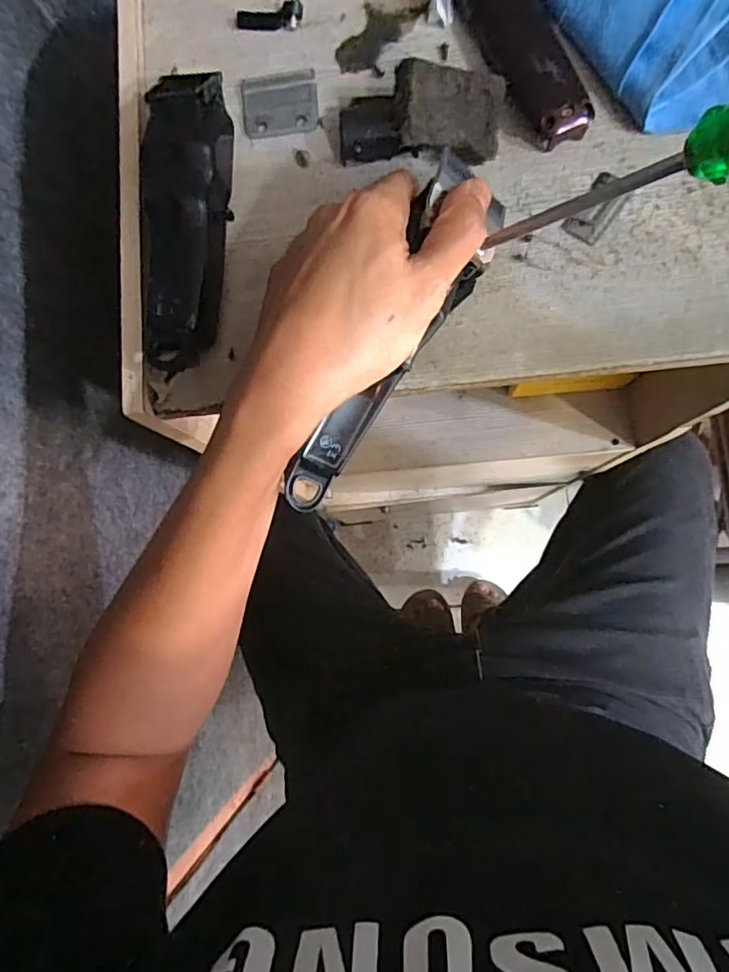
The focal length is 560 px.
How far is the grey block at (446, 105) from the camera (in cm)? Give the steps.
Endpoints: (403, 60), (493, 159)
Actual size ~ 7.5 cm
Size in the image = sqrt((493 - 403)**2 + (159 - 60)**2) = 134 px
Depth = focal length * actual size / size in the image = 560 * 7.5 / 134 = 31.3 cm
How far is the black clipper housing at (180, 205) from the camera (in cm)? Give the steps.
Endpoints: (186, 74), (186, 369)
Actual size ~ 16.8 cm
Size in the image = 369 - 74 = 295 px
Depth = focal length * actual size / size in the image = 560 * 16.8 / 295 = 31.9 cm
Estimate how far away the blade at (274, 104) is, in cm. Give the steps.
Endpoints: (241, 111), (318, 100)
Actual size ~ 4.7 cm
Size in the image = sqrt((318 - 241)**2 + (111 - 100)**2) = 78 px
Depth = focal length * actual size / size in the image = 560 * 4.7 / 78 = 33.7 cm
